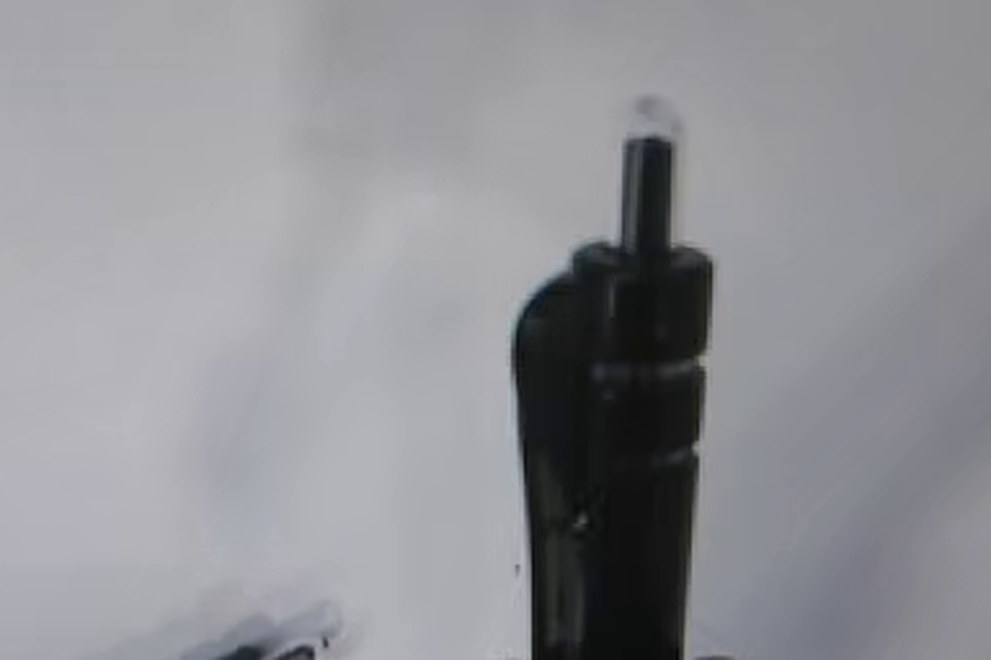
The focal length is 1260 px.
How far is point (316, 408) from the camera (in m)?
0.197
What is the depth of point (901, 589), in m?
0.195
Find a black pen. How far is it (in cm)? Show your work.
Pixel: (620, 460)
Endpoints: (531, 597), (685, 608)
Size in pixels = sqrt((685 - 531)^2 + (608 - 597)^2) = 154 px
Actual size ≈ 1.3 cm
Distance = focal length * actual size / size in pixels = 1260 * 1.3 / 154 = 10.6 cm
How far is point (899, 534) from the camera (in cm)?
19.3
